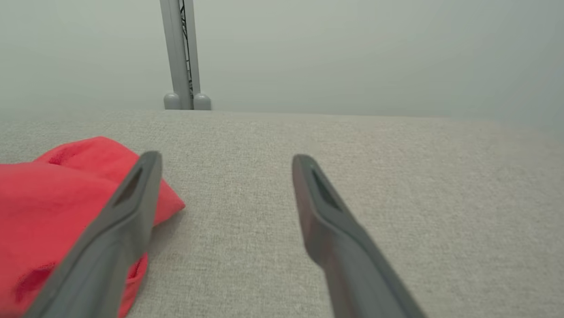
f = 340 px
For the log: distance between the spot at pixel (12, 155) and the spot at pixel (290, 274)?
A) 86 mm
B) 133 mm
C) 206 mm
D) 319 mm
D)
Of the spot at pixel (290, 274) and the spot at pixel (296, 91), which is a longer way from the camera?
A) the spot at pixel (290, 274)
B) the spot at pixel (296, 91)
B)
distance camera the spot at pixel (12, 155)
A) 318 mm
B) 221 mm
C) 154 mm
A)
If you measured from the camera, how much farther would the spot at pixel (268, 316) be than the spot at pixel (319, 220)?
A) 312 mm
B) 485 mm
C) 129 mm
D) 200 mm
C)
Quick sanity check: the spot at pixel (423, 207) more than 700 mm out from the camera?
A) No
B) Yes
A)
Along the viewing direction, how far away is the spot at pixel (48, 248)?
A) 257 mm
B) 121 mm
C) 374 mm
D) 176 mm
D)
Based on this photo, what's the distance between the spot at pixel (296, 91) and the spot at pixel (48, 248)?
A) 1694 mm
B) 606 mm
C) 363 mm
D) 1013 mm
B)
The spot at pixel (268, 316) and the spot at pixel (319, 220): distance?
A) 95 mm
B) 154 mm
B)
